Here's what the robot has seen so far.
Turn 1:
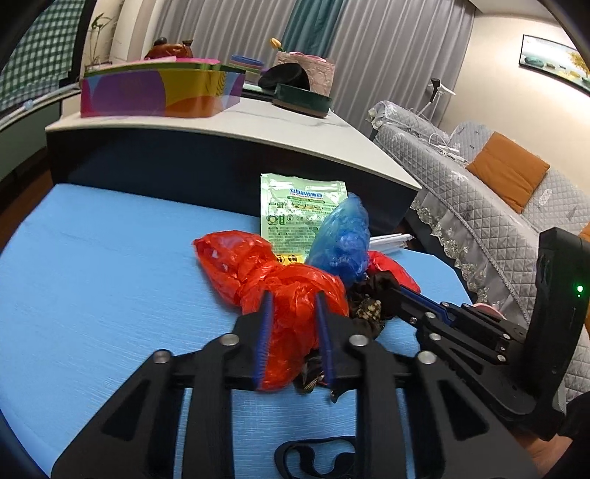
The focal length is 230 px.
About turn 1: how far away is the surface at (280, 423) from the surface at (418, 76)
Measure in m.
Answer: about 2.518 m
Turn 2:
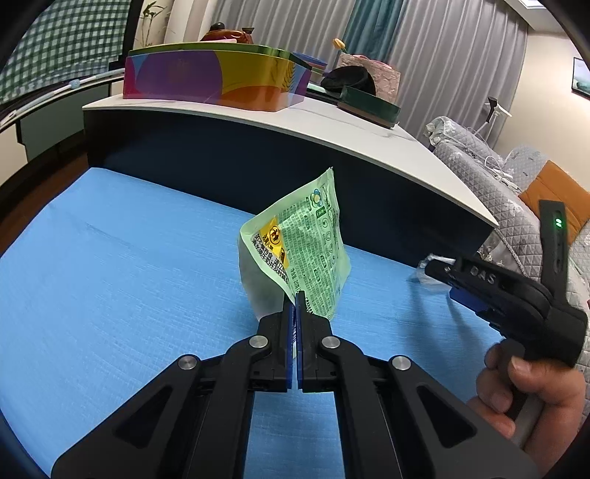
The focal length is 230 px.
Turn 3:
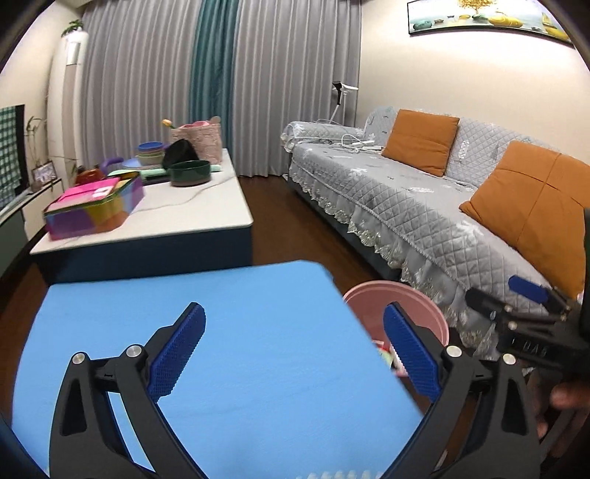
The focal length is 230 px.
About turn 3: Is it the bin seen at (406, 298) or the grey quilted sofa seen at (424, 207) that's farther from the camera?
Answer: the grey quilted sofa
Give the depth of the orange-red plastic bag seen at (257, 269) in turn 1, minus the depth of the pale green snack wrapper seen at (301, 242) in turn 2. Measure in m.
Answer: 0.034 m
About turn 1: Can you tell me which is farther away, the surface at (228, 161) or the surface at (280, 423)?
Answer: the surface at (228, 161)
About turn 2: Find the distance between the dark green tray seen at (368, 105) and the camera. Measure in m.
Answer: about 0.395 m
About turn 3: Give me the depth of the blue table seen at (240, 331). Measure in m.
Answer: about 0.327 m
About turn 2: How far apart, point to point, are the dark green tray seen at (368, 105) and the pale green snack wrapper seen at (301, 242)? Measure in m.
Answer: about 0.418 m
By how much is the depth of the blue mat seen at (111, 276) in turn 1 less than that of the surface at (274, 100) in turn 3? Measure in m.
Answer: 1.744 m
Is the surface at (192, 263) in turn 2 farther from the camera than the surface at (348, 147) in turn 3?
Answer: no
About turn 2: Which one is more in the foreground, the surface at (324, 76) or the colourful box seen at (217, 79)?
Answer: the colourful box seen at (217, 79)
